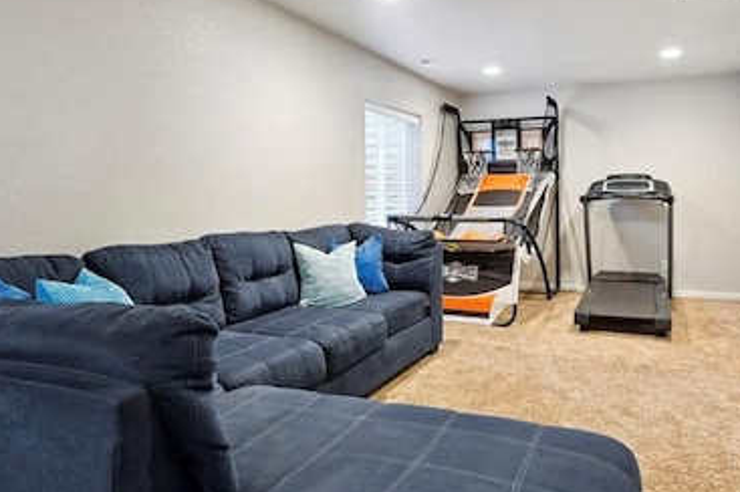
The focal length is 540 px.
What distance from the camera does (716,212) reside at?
5.48m

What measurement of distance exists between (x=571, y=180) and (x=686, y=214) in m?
1.31

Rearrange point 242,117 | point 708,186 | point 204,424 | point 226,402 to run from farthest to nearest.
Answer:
1. point 708,186
2. point 242,117
3. point 226,402
4. point 204,424

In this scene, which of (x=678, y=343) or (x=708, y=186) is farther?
(x=708, y=186)

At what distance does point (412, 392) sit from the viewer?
312 centimetres

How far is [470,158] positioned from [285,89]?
10.8 ft

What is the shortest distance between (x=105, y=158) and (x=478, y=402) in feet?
7.42

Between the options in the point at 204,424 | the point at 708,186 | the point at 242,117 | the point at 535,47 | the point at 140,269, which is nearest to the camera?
the point at 204,424

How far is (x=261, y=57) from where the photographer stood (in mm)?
3603

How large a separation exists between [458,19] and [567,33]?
3.18 feet

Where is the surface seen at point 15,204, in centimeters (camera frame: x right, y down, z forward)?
(-143, -18, 238)

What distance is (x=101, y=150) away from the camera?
2689 millimetres

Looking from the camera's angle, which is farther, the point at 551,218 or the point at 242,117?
the point at 551,218

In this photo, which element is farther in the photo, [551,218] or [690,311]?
[551,218]

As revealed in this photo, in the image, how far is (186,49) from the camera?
3076mm

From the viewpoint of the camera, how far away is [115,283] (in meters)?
2.45

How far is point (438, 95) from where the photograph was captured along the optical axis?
6.25 m

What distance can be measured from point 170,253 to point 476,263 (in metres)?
2.91

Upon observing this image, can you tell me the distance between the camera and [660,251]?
578 centimetres

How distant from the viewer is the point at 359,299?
133 inches

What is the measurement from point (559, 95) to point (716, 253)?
249 centimetres

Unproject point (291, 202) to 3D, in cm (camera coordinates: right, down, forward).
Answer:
(-55, -33, 399)

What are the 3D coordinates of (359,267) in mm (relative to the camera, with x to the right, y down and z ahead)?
(-48, 126, 3644)
